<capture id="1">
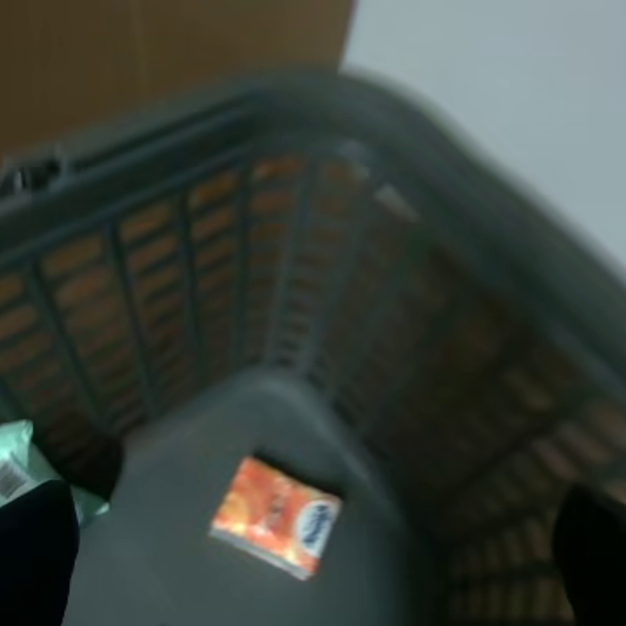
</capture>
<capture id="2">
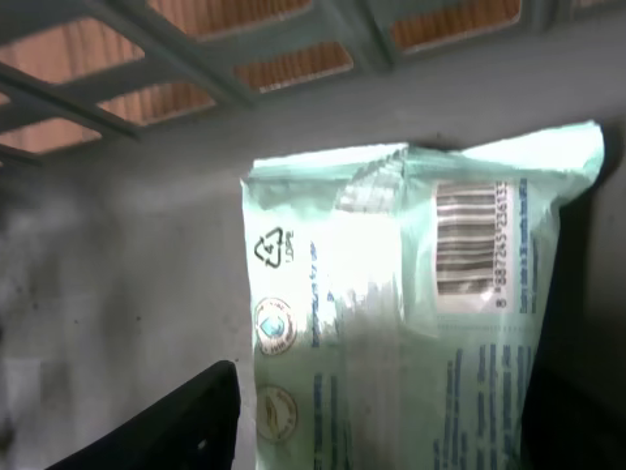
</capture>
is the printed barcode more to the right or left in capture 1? left
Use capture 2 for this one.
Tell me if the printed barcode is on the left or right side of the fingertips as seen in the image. right
